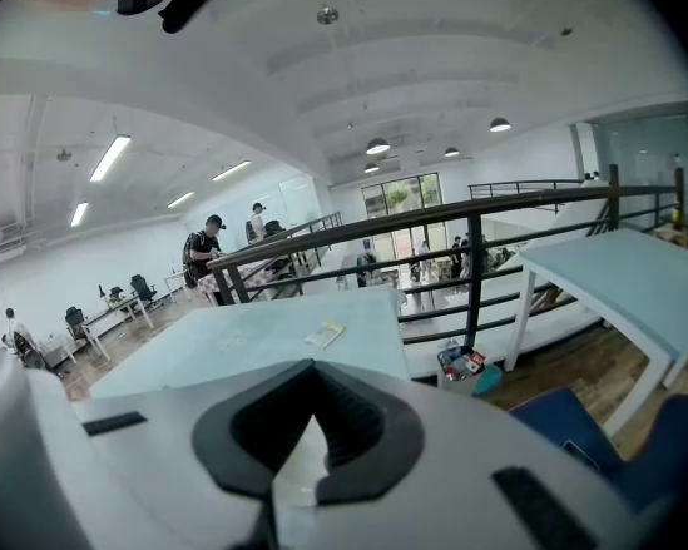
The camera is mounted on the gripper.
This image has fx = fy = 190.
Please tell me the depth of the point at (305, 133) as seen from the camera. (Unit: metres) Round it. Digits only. 3.47
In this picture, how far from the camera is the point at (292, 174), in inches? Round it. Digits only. 169
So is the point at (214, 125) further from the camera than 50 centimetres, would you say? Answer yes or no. yes
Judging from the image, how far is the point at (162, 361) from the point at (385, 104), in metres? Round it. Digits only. 5.41
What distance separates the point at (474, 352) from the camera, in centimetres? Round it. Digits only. 82
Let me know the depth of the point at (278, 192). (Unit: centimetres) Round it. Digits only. 437
